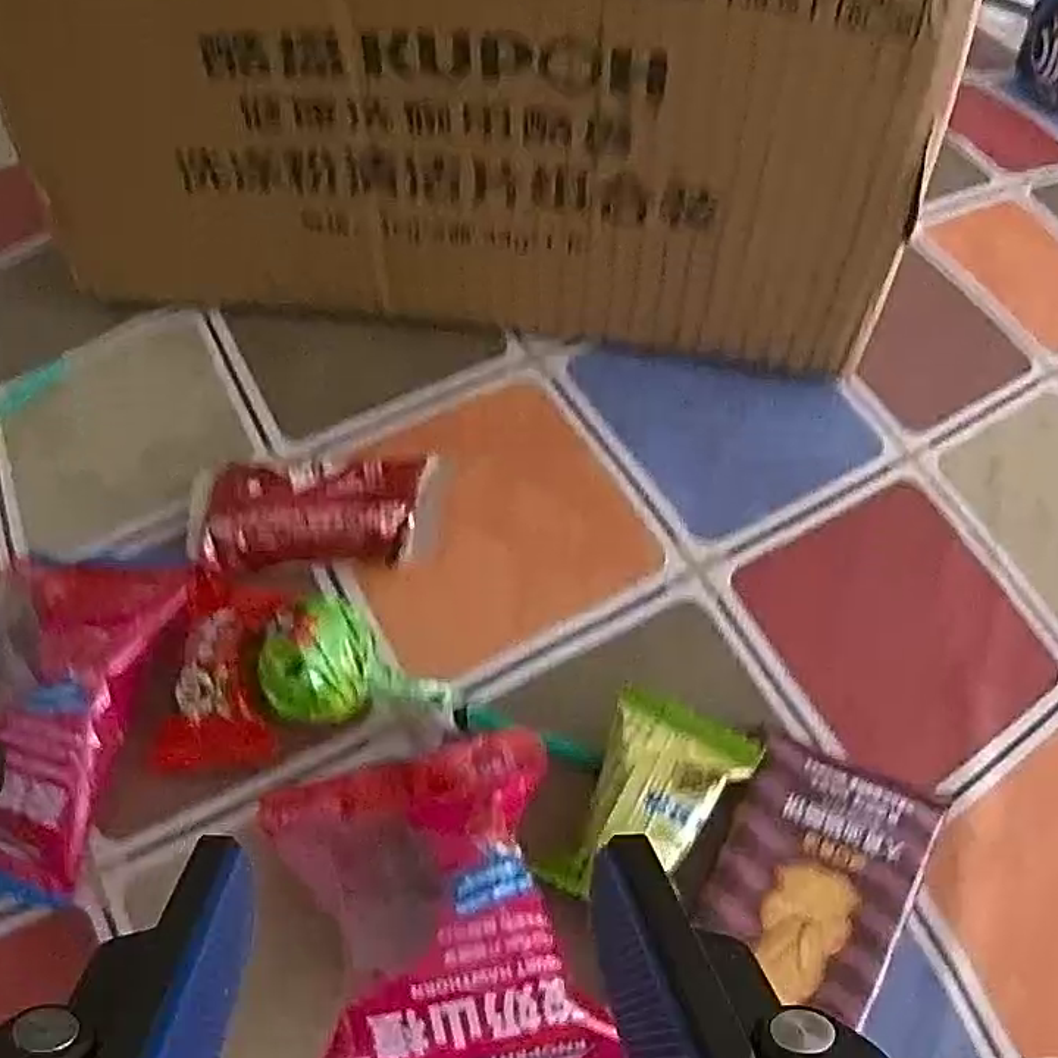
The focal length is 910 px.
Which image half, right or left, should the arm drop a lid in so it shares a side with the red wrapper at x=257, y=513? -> left
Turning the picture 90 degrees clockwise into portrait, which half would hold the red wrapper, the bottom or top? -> top
